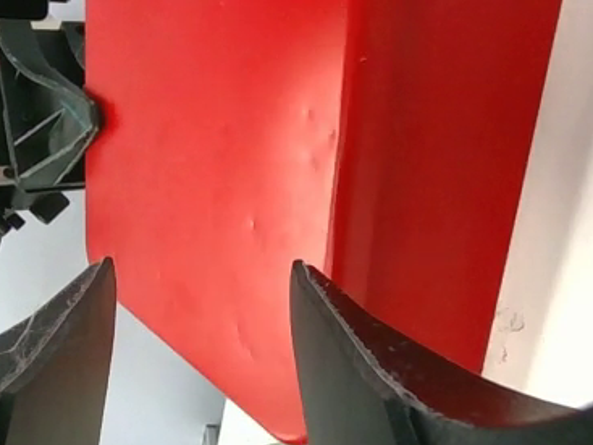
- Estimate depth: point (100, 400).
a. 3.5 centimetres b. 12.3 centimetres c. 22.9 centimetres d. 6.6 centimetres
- b.
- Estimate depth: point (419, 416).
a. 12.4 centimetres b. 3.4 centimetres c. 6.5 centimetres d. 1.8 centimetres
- c.
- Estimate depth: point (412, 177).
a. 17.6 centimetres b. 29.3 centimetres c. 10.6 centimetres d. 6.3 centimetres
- a.
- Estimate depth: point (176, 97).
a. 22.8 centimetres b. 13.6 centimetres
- a.
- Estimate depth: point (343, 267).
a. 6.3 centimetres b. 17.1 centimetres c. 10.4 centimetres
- b.
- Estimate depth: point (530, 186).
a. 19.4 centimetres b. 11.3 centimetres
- a.
